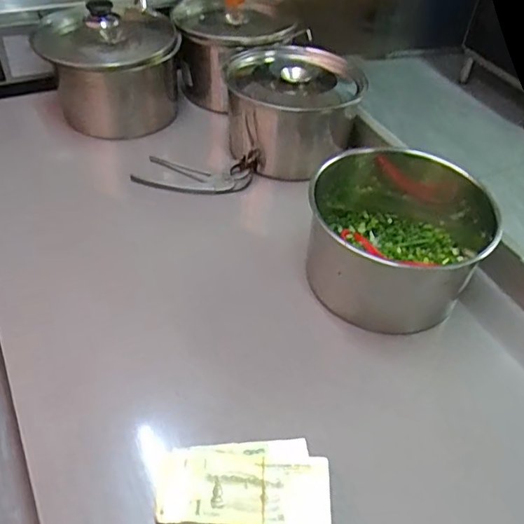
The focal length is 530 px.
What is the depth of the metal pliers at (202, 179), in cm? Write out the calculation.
Edge pixels: (130, 178), (256, 170)
Real size parallel to the image plane ≈ 18.8 cm
Apparent size = √((256 − 130)² + (178 − 170)²) = 126 px
Distance from the camera = focal length × real size ÷ apparent size = 530 × 18.8 ÷ 126 = 79.1 cm
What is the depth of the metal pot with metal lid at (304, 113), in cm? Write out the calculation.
Edge pixels: (226, 86), (367, 86)
Real size parallel to the image plane ≈ 22.3 cm
Apparent size = 367 − 226 = 141 px
Distance from the camera = focal length × real size ÷ apparent size = 530 × 22.3 ÷ 141 = 83.8 cm
